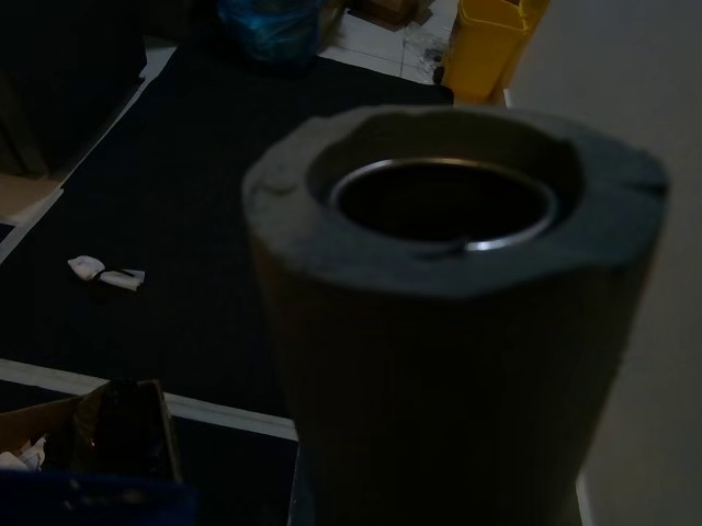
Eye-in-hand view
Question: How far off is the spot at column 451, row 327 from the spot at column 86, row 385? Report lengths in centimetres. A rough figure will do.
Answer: Estimated: 82 centimetres.

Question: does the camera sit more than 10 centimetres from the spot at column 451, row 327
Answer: no

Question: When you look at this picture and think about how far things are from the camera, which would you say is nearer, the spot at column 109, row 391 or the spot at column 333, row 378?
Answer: Closer: the spot at column 333, row 378

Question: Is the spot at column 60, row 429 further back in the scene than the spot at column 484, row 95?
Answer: no

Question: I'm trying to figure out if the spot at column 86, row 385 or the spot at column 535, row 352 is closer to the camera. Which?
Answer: The spot at column 535, row 352 is closer.

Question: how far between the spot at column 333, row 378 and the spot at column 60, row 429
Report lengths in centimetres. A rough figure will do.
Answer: About 65 centimetres.

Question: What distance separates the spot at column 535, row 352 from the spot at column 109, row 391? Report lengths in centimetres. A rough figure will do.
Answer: 55 centimetres or so.

